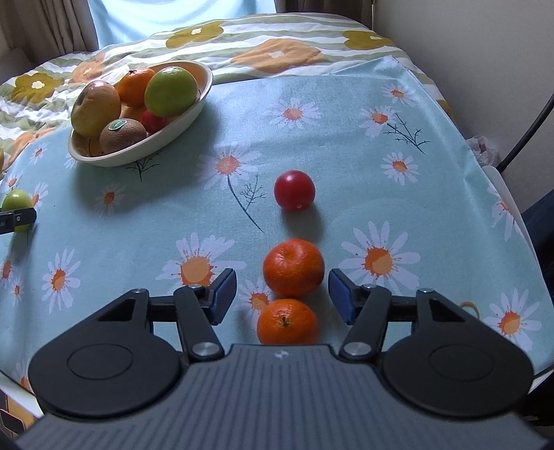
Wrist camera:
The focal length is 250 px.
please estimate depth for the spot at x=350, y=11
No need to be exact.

1066 millimeters

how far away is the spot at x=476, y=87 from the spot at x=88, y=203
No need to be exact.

989 millimeters

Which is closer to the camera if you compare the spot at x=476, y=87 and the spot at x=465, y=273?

the spot at x=465, y=273

